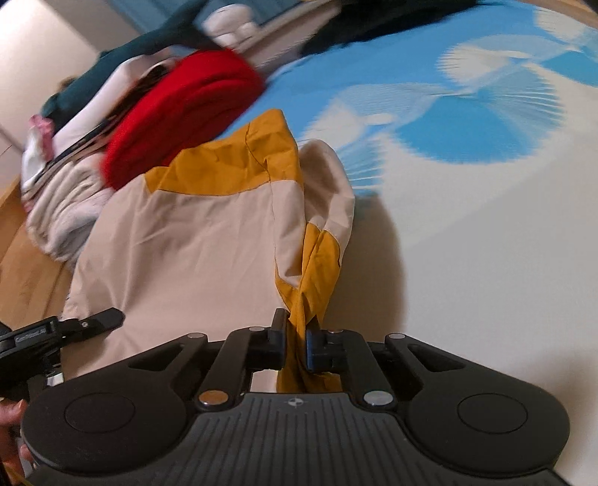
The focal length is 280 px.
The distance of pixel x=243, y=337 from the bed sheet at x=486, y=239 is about 7.8 inches.
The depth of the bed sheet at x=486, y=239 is 7.3 inches.
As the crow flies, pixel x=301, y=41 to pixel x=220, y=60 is 19.4 inches.
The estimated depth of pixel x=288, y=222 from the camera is 6.7 inches.
